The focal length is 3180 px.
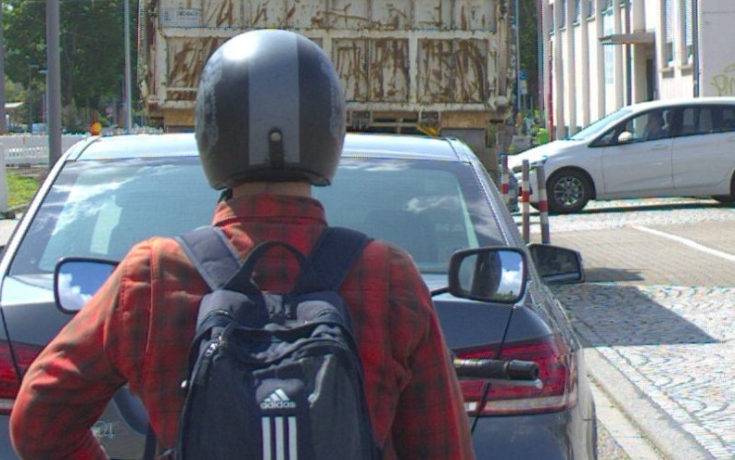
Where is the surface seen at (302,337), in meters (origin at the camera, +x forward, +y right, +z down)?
(4.80, -0.10, 0.16)

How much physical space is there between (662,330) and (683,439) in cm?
670

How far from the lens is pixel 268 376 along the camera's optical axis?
4700 millimetres

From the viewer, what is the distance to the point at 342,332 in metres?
4.73

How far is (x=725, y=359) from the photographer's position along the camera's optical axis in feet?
62.4

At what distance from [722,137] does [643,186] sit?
4.55ft

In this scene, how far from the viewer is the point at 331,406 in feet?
15.1

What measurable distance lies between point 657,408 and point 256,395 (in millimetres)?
11733

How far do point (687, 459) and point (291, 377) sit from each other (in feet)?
32.0

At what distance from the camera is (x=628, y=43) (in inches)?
2676

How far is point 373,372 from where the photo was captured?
4.85 m

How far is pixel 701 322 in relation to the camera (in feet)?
72.8

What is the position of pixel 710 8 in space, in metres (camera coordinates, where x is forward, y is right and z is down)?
(52.57, 5.69, -3.65)

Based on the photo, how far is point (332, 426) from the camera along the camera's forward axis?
4.61m

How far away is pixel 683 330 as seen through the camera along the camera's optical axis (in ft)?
70.4

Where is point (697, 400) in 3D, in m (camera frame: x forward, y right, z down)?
(16.56, 1.72, 0.88)
